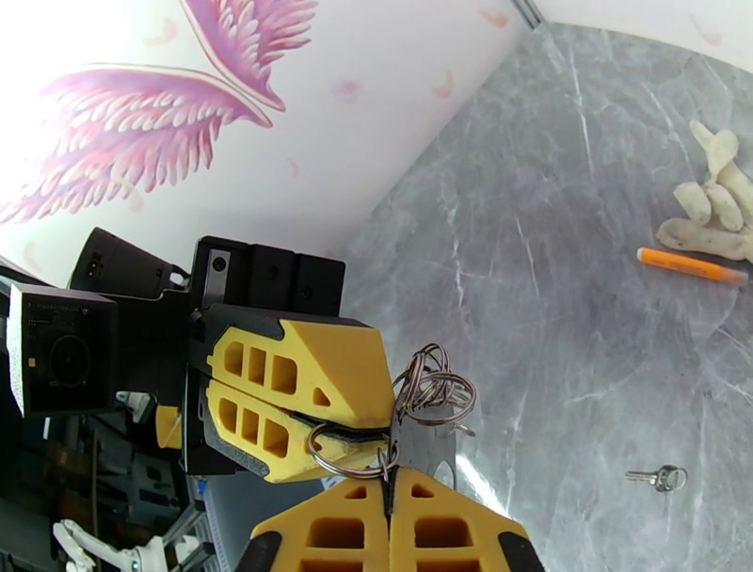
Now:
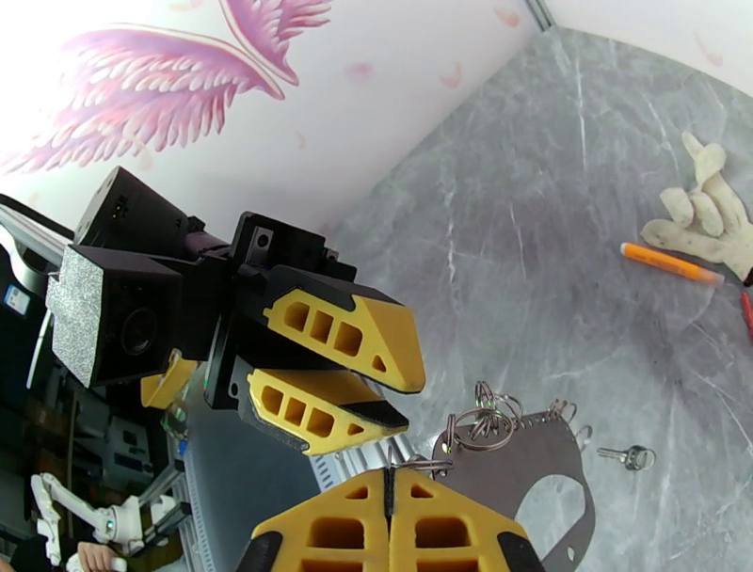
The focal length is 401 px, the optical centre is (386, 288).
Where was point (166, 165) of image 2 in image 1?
[157, 204]
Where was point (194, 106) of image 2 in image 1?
[180, 142]
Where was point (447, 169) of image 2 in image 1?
[447, 185]
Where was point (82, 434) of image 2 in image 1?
[105, 472]
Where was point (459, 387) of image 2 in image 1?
[477, 417]
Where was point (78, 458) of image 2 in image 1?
[103, 496]
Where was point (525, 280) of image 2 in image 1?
[539, 298]
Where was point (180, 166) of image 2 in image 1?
[172, 205]
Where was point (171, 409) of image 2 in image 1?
hidden
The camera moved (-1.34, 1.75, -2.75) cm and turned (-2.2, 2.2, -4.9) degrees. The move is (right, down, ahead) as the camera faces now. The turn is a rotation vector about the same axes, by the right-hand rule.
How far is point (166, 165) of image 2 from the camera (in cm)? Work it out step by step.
Same point in image 1: (157, 204)
Lens distortion: too large to triangulate
Depth ≈ 59.2 cm
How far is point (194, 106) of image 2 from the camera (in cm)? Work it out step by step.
Same point in image 1: (180, 142)
Lens distortion: too large to triangulate
Depth ≈ 55.8 cm
